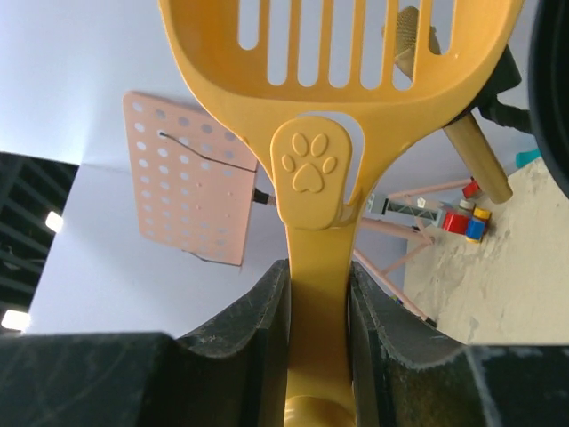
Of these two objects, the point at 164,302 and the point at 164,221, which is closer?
the point at 164,221

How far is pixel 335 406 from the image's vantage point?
0.123m

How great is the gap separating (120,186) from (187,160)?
41.3 centimetres

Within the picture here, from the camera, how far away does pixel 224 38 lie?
0.133m

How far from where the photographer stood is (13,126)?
986mm

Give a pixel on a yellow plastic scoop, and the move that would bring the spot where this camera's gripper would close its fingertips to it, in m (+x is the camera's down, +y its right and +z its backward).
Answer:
(314, 170), offset (-0.040, -0.005, 0.046)

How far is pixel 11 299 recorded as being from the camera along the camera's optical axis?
8.884 feet

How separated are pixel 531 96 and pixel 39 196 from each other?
128.27 inches

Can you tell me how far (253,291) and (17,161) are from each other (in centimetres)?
309.0

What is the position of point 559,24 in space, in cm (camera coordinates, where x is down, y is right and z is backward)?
(-9.3, 13.5, -17.6)

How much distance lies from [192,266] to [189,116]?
1.527 ft

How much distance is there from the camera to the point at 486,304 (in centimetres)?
61.2

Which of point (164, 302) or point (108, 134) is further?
point (164, 302)

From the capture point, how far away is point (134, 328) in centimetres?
98.7

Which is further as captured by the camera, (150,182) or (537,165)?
(150,182)

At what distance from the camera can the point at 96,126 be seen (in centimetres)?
89.2

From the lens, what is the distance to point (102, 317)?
990 millimetres

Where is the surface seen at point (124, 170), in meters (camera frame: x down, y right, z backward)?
(-0.112, -0.417, -1.056)
